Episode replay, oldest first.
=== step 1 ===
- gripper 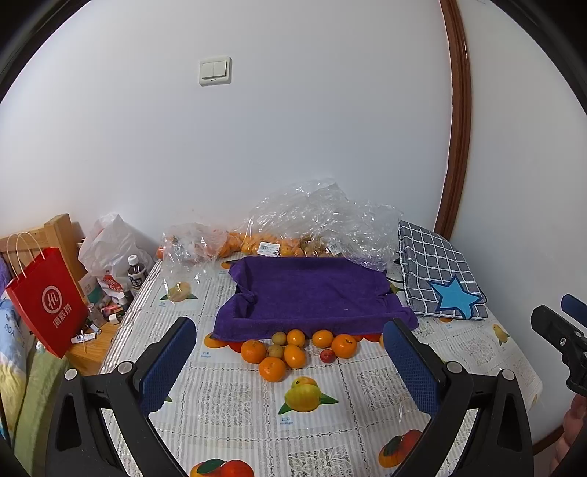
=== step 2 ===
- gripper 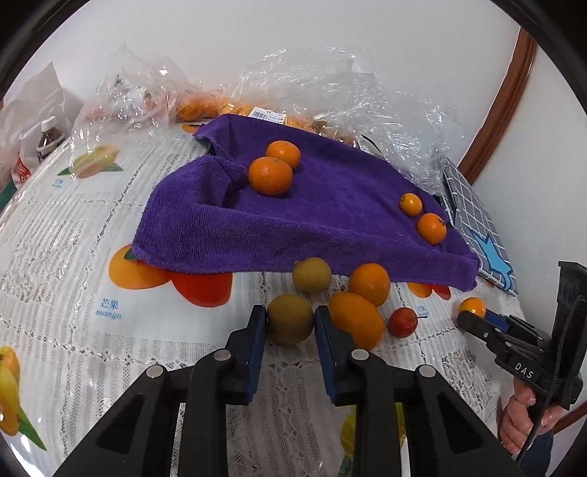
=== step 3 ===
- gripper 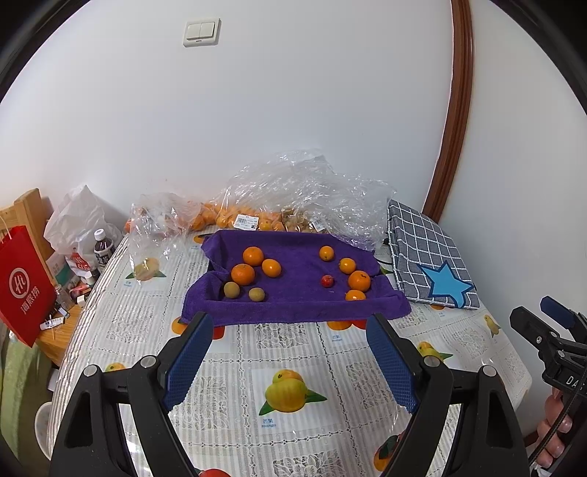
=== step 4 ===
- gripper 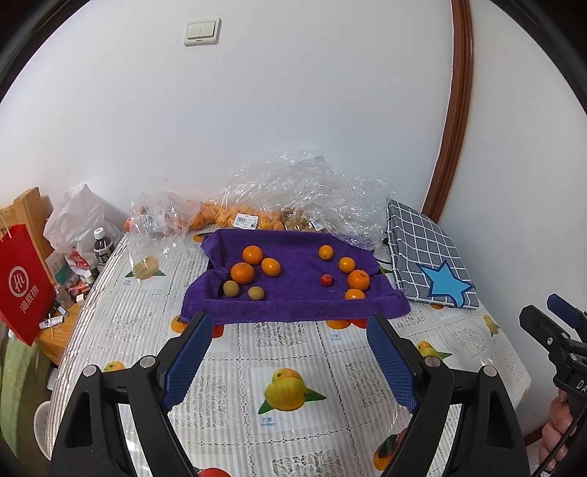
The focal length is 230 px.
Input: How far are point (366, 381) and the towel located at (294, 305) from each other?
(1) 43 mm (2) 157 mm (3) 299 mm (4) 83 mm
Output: (2) 157 mm
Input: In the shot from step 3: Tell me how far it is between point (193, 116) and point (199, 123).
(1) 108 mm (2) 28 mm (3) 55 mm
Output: (2) 28 mm
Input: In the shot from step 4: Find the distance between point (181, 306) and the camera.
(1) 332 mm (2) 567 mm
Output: (1) 332 mm
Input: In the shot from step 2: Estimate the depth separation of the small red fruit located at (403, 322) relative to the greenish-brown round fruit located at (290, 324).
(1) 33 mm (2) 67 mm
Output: (1) 33 mm
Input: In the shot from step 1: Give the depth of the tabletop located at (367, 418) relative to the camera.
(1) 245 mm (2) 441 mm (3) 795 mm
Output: (1) 245 mm
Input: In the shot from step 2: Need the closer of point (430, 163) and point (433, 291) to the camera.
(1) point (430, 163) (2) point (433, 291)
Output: (2) point (433, 291)
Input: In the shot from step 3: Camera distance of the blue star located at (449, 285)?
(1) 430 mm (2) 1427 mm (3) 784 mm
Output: (1) 430 mm
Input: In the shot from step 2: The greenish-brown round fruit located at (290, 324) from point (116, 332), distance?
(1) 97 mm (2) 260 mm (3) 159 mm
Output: (1) 97 mm
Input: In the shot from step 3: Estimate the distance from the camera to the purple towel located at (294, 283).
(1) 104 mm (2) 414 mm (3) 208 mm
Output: (2) 414 mm
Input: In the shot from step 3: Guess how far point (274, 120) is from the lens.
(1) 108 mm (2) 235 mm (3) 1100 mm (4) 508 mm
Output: (4) 508 mm
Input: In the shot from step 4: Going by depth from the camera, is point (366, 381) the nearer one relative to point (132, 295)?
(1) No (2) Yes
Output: (2) Yes
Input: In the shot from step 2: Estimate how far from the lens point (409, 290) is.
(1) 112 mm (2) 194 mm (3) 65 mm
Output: (2) 194 mm
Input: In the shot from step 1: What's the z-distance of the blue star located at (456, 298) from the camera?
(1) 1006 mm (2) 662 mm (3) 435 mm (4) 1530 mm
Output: (3) 435 mm
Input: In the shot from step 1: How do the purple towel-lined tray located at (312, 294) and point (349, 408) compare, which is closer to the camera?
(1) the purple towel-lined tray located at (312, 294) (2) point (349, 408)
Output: (2) point (349, 408)
